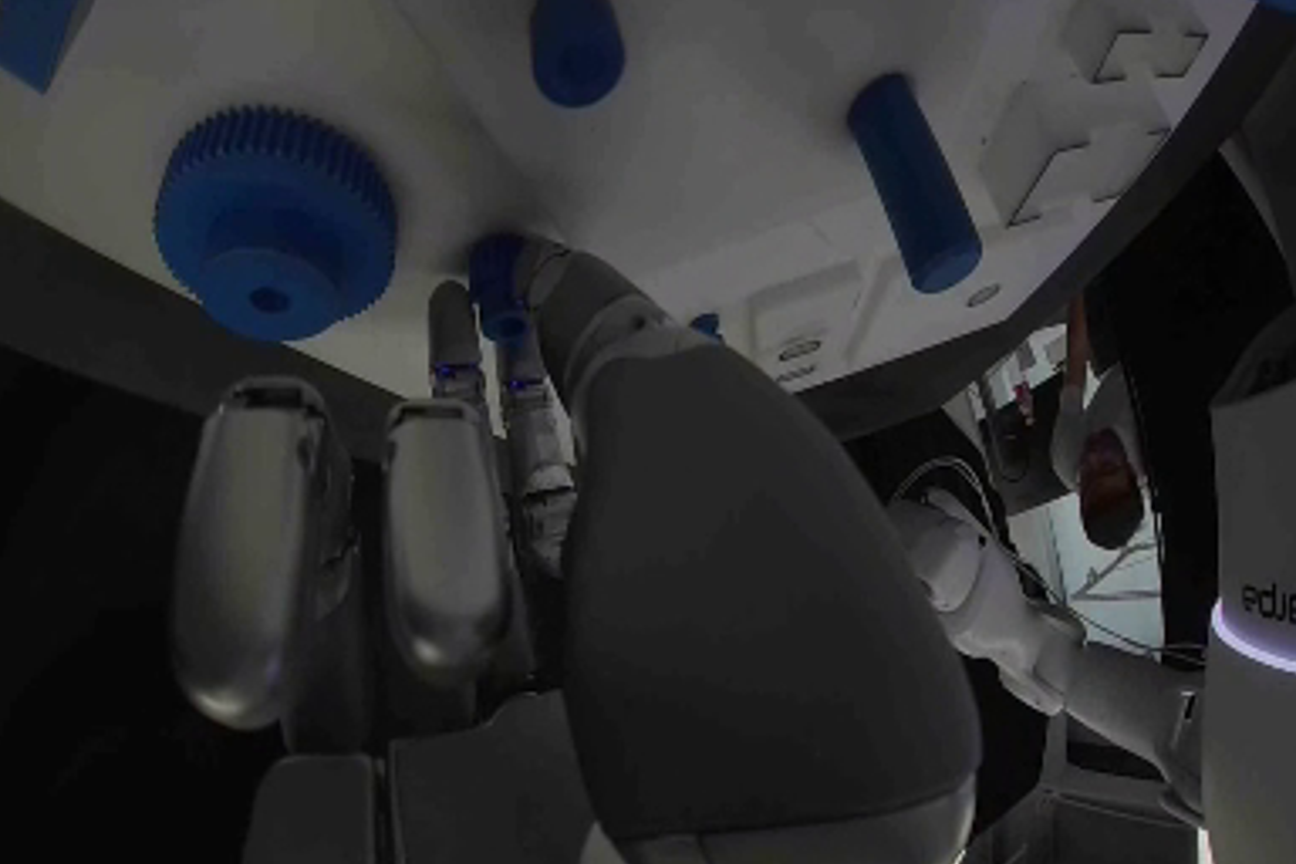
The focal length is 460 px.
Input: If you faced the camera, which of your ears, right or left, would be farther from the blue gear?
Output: left
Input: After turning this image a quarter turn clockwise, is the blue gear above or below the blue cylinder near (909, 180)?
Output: above
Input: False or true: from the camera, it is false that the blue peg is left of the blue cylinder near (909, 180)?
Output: false
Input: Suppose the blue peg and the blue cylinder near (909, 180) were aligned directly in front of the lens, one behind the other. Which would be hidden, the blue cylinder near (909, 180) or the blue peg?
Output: the blue cylinder
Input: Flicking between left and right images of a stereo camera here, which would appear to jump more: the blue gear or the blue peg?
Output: the blue peg
